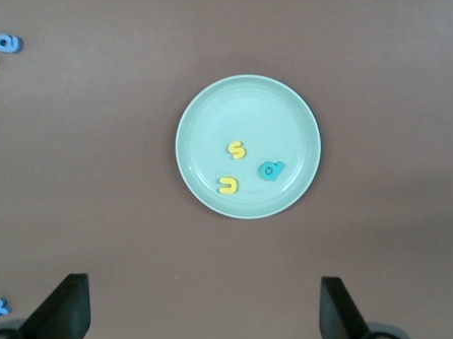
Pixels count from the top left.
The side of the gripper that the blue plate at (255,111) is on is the right.
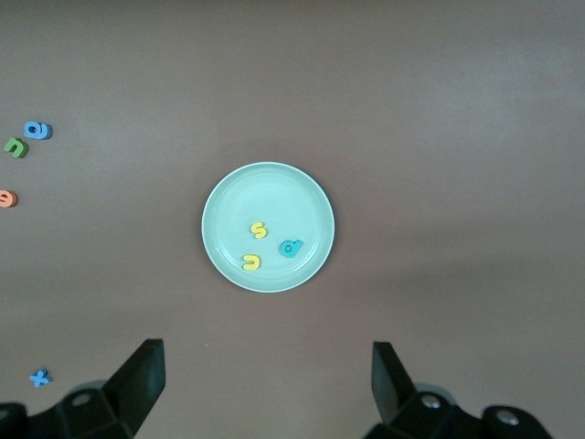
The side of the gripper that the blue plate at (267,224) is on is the left.
